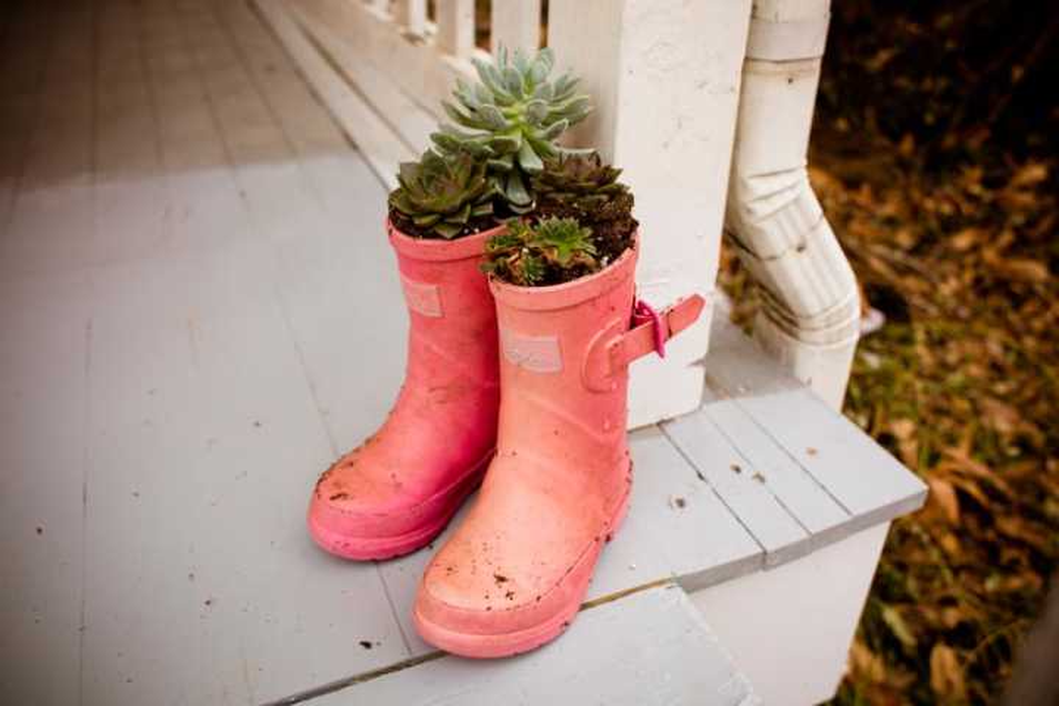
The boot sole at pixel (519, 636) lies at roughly 27.6 inches from the camera.
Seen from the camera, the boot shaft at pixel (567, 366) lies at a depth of 28.1 inches.
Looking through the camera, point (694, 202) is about 32.8 inches away.
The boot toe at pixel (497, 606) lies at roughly 27.3 inches from the camera.
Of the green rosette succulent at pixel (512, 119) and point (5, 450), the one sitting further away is point (5, 450).
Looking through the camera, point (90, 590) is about 30.1 inches away.
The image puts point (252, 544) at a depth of 31.4 inches.
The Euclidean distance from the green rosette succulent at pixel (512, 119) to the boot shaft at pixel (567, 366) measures 6.2 inches.
